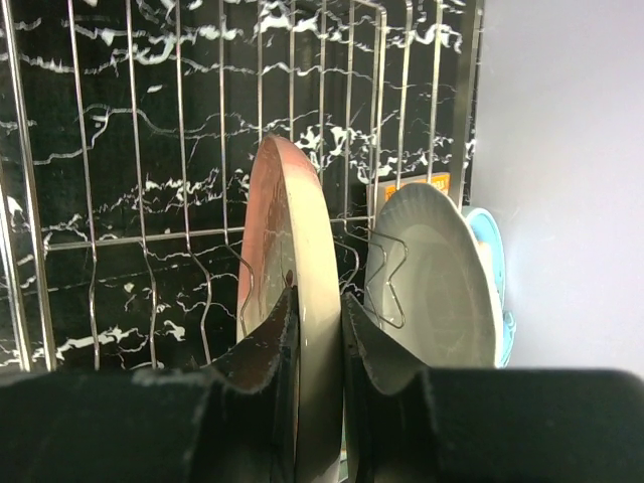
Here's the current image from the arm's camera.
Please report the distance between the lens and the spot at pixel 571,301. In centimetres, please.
46 cm
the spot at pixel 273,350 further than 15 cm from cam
no
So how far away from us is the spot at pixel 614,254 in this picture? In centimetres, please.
42 cm
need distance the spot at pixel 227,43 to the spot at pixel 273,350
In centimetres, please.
29 cm
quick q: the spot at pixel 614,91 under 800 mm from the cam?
yes
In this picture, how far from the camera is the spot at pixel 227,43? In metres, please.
0.30 m
